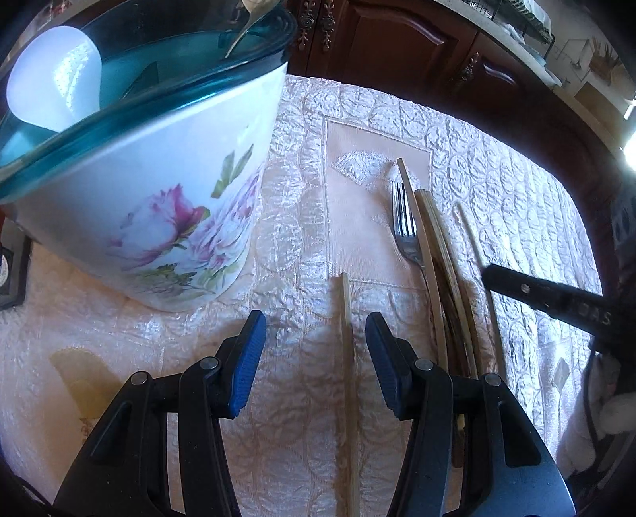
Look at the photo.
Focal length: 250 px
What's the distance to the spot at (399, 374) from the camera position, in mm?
73
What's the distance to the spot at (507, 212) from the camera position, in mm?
208
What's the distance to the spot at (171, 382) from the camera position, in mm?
69
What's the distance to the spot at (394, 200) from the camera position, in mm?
177
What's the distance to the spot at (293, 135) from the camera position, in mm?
174
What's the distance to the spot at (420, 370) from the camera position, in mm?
74
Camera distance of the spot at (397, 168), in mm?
187
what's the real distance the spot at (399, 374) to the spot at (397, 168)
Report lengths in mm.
167
